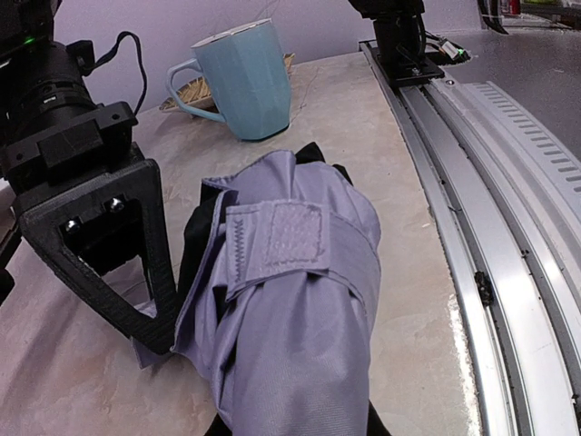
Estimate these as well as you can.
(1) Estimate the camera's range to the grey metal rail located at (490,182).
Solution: around 17.8 centimetres
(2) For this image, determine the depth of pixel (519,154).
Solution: around 18.9 centimetres
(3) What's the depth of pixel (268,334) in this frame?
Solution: around 7.1 centimetres
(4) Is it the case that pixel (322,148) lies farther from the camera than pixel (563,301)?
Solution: yes
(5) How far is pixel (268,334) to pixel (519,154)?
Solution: around 22.1 centimetres
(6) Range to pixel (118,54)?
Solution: around 62.7 centimetres
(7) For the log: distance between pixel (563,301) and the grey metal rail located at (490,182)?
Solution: around 9.5 centimetres
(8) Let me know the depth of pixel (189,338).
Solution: around 12.1 centimetres
